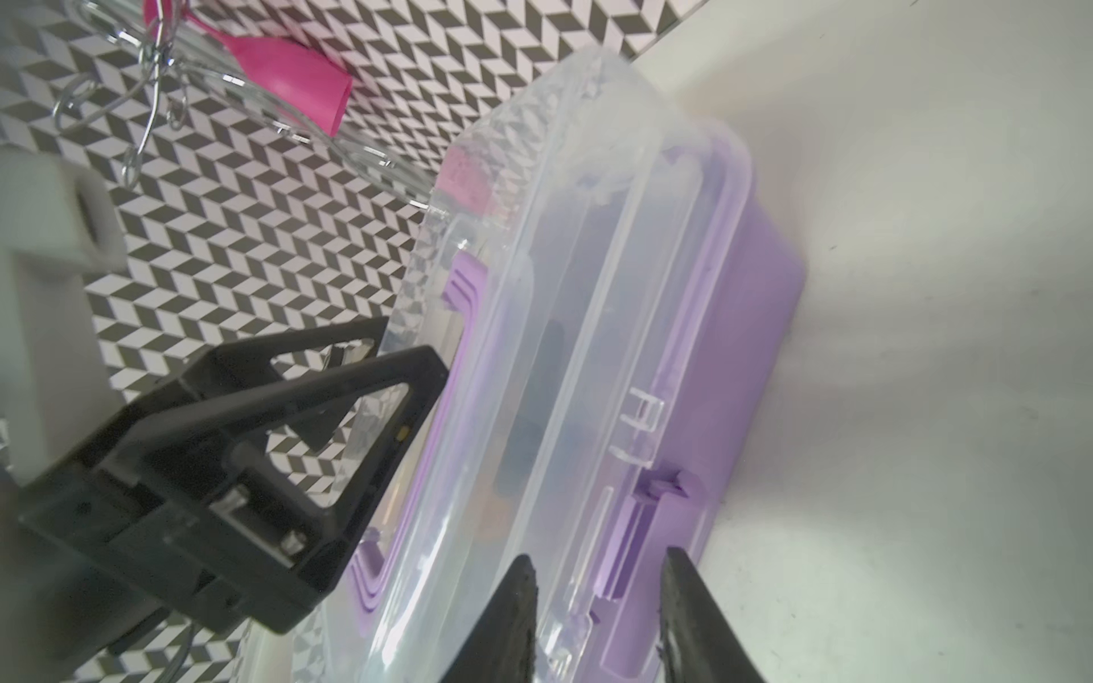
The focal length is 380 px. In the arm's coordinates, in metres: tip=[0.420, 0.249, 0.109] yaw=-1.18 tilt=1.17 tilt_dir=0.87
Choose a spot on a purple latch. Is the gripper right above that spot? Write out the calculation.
Purple latch: at (644, 533)
Where the gripper would land: (747, 571)
Error right in the image: about -0.007 m
Error up in the image: about 0.010 m
Image right, in the arm's axes = (cos(yaw), sin(yaw)) = (cos(-1.18), sin(-1.18)) = (0.381, -0.925)
Image up, in the arm's axes = (-sin(yaw), cos(yaw)) = (0.925, 0.381)
Move = error right * image right + error up * image up = -0.007 * (0.381, -0.925) + 0.010 * (0.925, 0.381) = (0.007, 0.010) m
New position = tip + move = (0.420, 0.249) + (0.007, 0.010) = (0.427, 0.259) m
Distance to move = sqrt(0.007^2 + 0.010^2) = 0.012 m
Lined up (within 0.02 m)? 0.012 < 0.02, so yes
